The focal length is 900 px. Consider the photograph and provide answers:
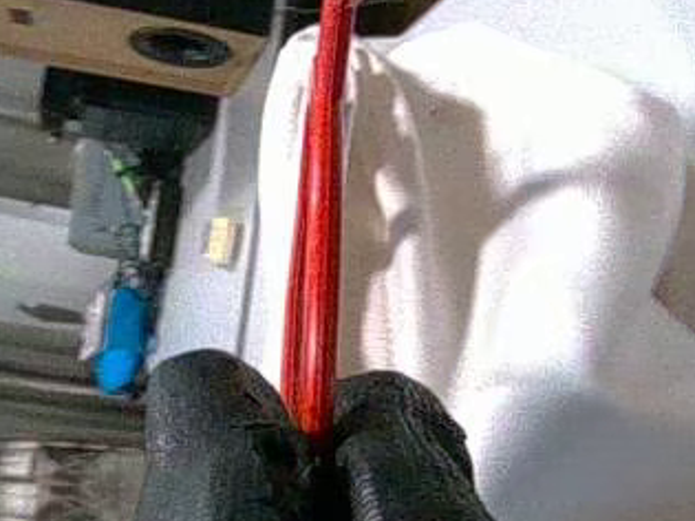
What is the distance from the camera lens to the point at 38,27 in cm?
92.9

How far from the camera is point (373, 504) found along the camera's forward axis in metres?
0.069

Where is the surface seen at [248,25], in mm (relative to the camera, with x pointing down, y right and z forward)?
(-233, -100, 896)

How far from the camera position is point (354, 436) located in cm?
8.1

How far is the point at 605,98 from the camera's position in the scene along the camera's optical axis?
211 millimetres

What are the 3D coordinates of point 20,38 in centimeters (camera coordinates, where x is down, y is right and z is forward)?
(-24.6, -36.2, 96.3)

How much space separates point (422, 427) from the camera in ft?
0.274

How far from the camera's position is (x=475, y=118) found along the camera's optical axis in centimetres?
21.3

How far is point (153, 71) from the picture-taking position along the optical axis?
104.0 centimetres

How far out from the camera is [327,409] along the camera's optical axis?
0.284 ft

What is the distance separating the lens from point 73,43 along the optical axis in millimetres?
965

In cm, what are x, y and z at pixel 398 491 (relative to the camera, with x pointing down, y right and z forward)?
(1.8, 0.4, 7.0)
